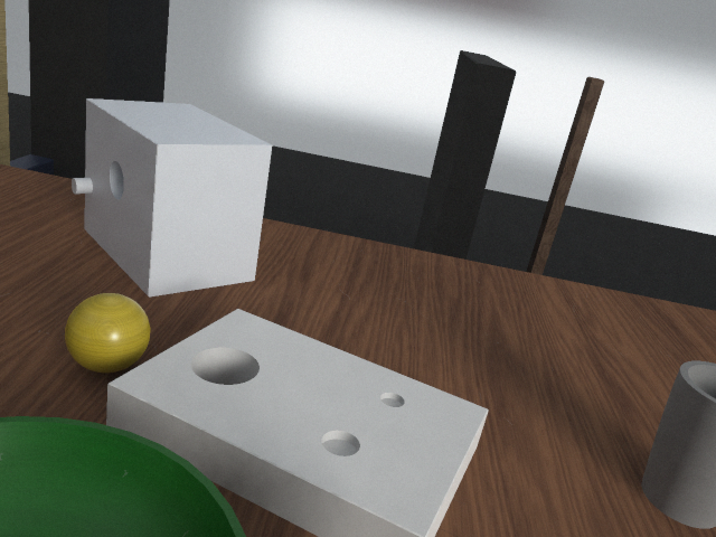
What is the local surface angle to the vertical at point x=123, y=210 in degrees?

0 degrees

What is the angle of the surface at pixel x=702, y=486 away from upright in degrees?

5 degrees

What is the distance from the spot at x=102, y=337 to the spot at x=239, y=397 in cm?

7 cm

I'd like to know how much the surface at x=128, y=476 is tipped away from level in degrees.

53 degrees

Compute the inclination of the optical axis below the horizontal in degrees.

22 degrees

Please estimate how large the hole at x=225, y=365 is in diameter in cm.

3 cm

